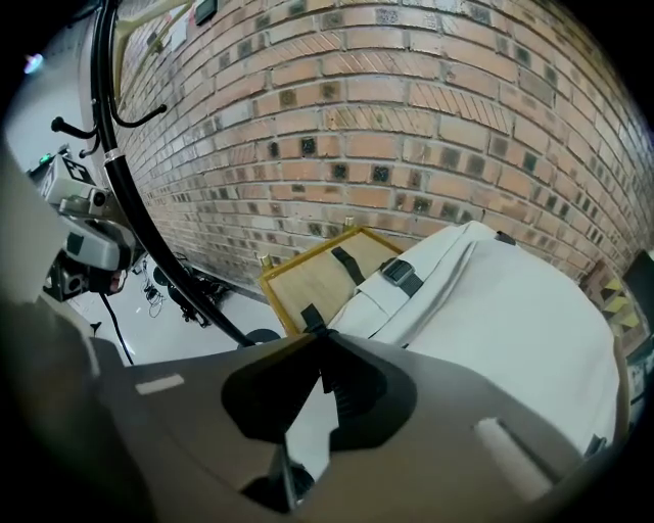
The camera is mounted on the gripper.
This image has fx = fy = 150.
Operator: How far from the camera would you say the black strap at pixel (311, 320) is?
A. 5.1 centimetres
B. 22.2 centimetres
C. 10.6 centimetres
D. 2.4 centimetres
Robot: B.
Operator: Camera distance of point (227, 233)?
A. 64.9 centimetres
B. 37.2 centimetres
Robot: A.
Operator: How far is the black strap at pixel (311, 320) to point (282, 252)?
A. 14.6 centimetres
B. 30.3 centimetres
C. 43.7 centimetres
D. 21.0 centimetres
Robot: C.
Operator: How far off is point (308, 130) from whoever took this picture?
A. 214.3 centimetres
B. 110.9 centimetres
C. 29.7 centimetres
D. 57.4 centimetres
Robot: C.
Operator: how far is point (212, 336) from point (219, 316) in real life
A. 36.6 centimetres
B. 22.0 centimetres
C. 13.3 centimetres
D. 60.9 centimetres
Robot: D.
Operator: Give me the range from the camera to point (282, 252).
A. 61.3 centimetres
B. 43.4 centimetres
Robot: A.
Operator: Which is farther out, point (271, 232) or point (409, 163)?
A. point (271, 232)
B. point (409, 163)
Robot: A.
